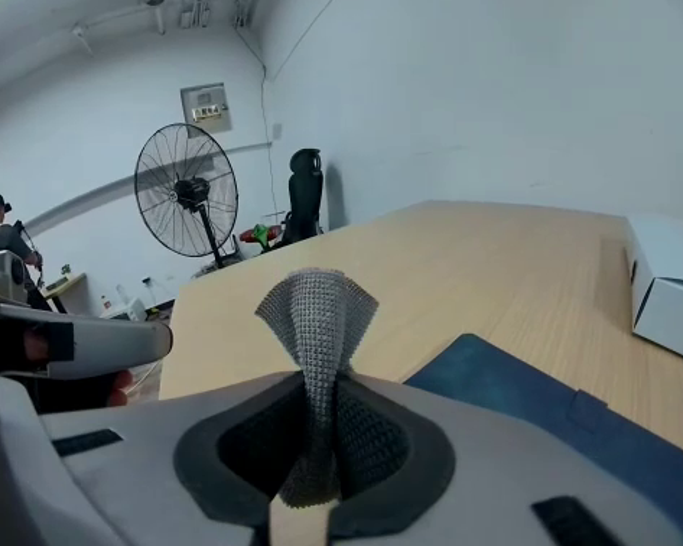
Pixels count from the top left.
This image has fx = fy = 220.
**Find the distance between the point at <405, 343> and the camera.
A: 200 mm
B: 141 mm
C: 71 mm
D: 100 mm**
A

**how far away is the cloth located at <314, 315> from the camera in this shot
A: 57 mm
B: 100 mm**
B

**Depth of the point at <364, 187> from the viewer?
A: 893 mm
B: 1340 mm
C: 596 mm
D: 2010 mm**
B

**which is deeper the point at <344, 410> or the point at <509, 163>
A: the point at <344, 410>
B: the point at <509, 163>**
B

**How far from the camera would you say the point at <260, 237> is?
A: 2348 mm
B: 1398 mm**
B

**Quick one: depth of the point at <426, 276>?
A: 457 mm
B: 311 mm
C: 212 mm**
B

**How far back from the lens is the point at <351, 416>?
A: 151 mm
B: 78 mm**
B

**Measure the cloth located at <314, 315> to the point at <509, 163>, straight line.
A: 426 mm
B: 199 mm
C: 908 mm
D: 93 mm**
C

